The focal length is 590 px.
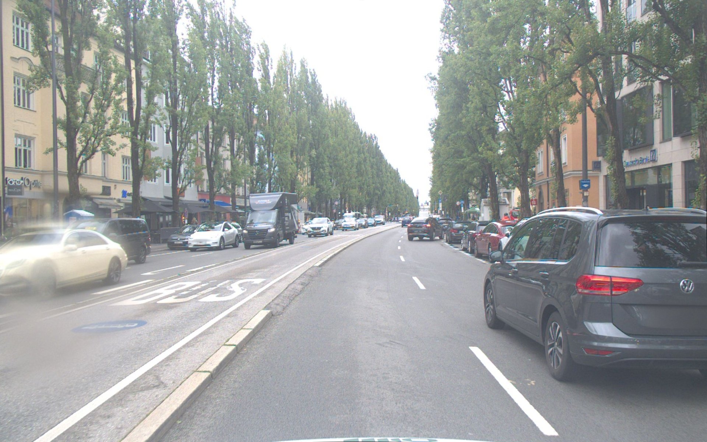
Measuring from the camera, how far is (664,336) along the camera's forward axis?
478 cm

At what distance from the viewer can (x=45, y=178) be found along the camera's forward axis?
40396mm

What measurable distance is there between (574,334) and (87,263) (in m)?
12.7

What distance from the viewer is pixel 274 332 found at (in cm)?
802

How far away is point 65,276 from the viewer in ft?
45.2

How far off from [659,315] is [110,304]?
9654 mm

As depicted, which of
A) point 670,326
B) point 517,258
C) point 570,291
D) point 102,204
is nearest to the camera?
point 670,326

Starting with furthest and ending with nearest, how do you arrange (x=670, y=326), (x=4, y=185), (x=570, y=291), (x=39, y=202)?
1. (x=39, y=202)
2. (x=4, y=185)
3. (x=570, y=291)
4. (x=670, y=326)

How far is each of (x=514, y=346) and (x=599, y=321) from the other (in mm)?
2383

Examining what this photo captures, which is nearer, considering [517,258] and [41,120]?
[517,258]

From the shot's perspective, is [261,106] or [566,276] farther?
[261,106]

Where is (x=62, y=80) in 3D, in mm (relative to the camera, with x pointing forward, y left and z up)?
(34514, 17260, 7564)

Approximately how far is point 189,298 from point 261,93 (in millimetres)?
60824

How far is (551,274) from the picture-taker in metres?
6.07

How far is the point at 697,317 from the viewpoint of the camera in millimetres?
4714

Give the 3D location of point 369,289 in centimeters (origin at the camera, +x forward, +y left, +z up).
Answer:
(1317, -23, -152)

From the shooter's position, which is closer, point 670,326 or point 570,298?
point 670,326

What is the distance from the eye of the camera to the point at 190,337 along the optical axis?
23.9ft

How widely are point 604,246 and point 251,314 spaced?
5547 mm

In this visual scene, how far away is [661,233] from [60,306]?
1136 cm

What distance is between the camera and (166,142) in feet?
195

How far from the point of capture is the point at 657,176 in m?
33.3

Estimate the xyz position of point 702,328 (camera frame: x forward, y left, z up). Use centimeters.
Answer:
(474, -273, -84)
